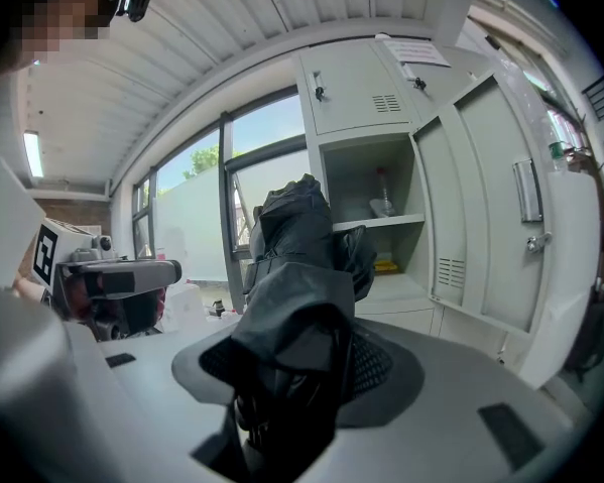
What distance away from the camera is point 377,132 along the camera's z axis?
1.024ft

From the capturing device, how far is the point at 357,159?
465 millimetres

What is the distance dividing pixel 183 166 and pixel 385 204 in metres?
2.26

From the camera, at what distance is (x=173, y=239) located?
3.013 feet

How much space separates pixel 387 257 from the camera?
0.68 m

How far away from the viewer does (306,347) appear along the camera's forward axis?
80 millimetres

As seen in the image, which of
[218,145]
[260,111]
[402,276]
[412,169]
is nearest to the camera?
[412,169]

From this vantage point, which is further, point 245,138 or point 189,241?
point 189,241

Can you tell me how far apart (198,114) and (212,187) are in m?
0.84

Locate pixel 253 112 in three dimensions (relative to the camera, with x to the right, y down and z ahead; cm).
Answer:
(-48.4, -130.8, 122.0)

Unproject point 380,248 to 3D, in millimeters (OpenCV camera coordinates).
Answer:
(377, 35, 686)

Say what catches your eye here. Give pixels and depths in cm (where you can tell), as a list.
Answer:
- umbrella (295,266)
- locker shelves (379,223): 37.9 cm
- small bottle (386,200): 57.5 cm

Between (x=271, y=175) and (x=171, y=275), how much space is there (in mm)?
1271

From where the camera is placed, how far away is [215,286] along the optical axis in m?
1.47

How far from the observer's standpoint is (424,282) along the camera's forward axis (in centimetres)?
36.6

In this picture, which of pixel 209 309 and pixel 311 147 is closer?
pixel 311 147

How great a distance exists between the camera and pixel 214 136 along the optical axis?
53.90 inches

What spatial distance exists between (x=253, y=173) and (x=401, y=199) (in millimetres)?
1216
